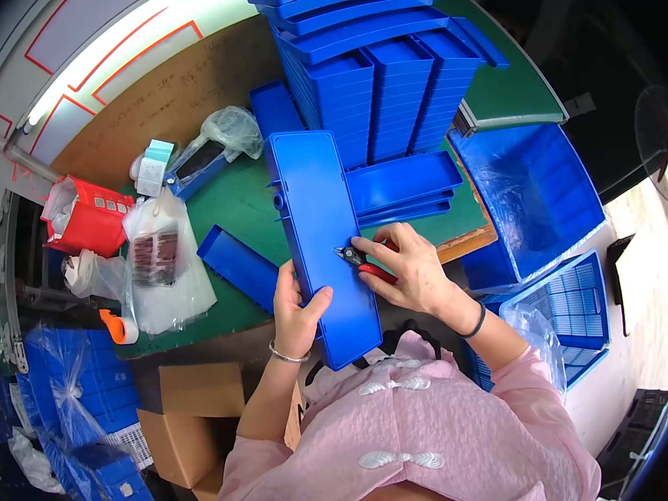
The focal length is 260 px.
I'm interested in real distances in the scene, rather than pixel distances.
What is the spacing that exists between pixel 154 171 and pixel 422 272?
2.339ft

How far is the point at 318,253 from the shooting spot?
0.990 feet

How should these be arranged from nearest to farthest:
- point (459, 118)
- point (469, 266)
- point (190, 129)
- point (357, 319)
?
point (357, 319), point (190, 129), point (459, 118), point (469, 266)

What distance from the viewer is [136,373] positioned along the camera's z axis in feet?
3.892

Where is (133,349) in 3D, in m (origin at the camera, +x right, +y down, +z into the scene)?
(-0.584, 0.294, 0.539)

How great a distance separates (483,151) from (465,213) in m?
0.561

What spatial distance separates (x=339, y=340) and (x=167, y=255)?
1.829 ft

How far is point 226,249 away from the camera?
59.8 cm

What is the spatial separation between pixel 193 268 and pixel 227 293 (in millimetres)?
123

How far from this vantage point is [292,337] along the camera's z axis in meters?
0.275

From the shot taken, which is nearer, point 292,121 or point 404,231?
point 404,231

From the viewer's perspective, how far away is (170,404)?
61.3 centimetres

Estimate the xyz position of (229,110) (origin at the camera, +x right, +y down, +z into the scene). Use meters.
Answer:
(-0.255, -0.353, 0.533)

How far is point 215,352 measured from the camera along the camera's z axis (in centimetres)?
119.4

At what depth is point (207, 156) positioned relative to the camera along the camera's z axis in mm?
616

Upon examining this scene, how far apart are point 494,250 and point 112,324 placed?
1170 mm

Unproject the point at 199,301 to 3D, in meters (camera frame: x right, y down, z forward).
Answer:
(-0.335, 0.127, 0.567)

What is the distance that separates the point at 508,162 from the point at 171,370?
1.727 m

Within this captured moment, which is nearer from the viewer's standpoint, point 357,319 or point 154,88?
point 357,319

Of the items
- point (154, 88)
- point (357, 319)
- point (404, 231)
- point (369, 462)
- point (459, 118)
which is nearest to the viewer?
point (369, 462)

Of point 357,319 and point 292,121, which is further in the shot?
point 292,121

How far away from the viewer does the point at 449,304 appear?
290 millimetres

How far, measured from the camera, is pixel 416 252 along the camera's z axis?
286mm
